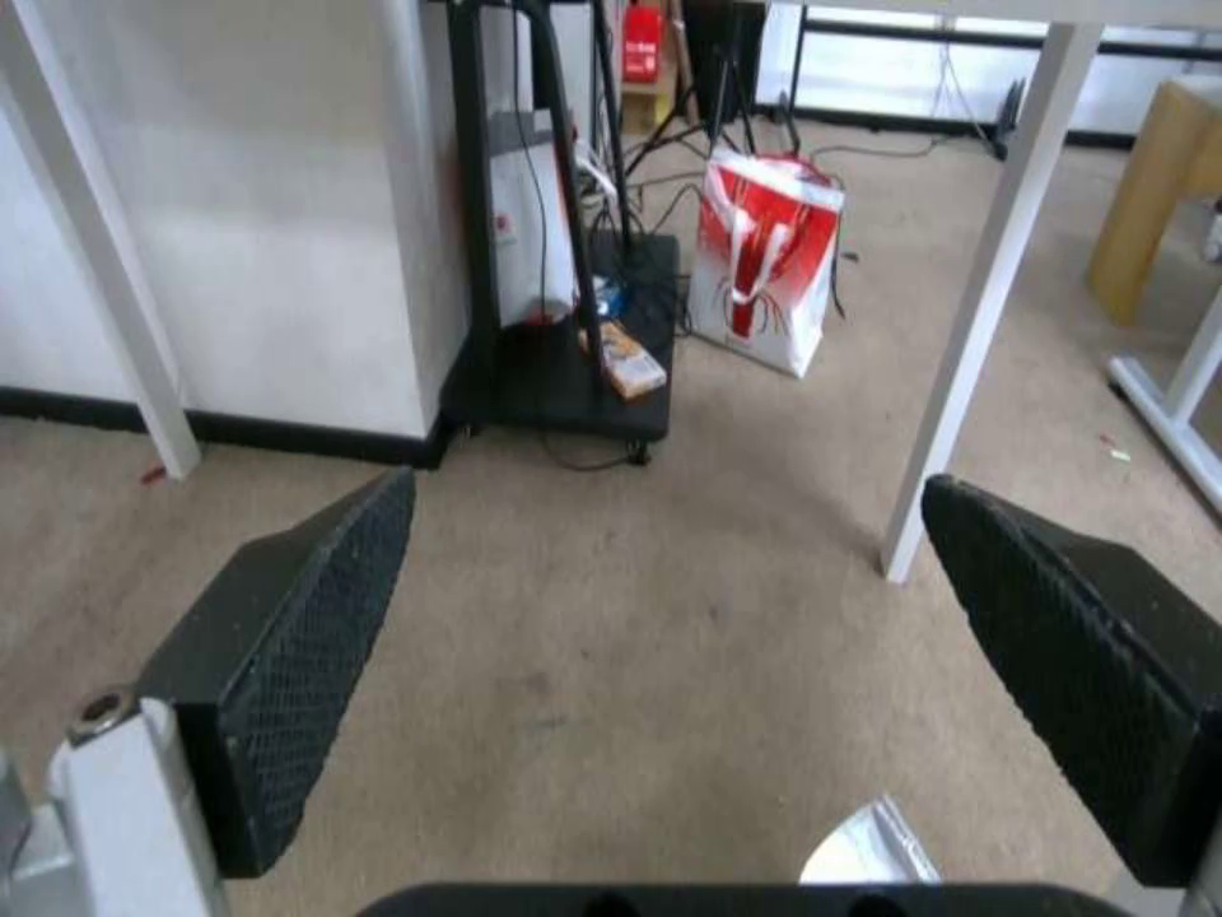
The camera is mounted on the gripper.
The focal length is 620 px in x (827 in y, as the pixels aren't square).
* **the bag at pixel (770, 212) width (metres):** 0.28
* **the bag at pixel (770, 212) distance to camera (metres):** 1.23
